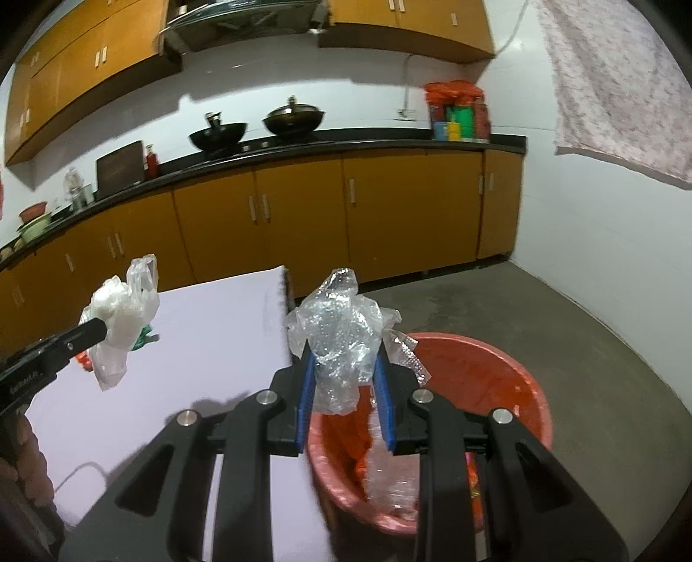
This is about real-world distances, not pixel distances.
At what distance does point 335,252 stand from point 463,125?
1.224 meters

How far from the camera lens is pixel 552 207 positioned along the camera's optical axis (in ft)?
3.739

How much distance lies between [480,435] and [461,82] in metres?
2.095

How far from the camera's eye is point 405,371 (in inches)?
3.72

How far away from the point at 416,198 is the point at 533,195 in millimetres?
813

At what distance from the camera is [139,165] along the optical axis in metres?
1.178

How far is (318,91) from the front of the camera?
132.8 centimetres

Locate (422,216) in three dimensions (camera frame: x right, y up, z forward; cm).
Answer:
(39.1, 33.2, 127.1)

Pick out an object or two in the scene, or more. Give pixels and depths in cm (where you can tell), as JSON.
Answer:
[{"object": "white plastic bag", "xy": [121, 320], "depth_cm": 14.8}, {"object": "table", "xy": [207, 346], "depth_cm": 36.8}, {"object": "green bag", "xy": [144, 340], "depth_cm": 38.1}, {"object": "red basin", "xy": [519, 389], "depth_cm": 26.4}, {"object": "crumpled clear plastic wrap", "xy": [341, 337]}]

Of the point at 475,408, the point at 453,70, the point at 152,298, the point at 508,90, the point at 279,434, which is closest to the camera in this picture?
the point at 279,434

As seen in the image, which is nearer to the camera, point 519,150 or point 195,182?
point 195,182

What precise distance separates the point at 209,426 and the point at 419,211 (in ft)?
4.333

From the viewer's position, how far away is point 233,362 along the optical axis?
33.4 centimetres

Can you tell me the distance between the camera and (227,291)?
0.516 m

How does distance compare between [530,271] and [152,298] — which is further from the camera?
[530,271]

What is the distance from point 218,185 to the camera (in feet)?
3.194

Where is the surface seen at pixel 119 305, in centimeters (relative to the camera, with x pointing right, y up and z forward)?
(-17.0, -1.7, 14.6)

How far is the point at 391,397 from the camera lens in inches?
3.13
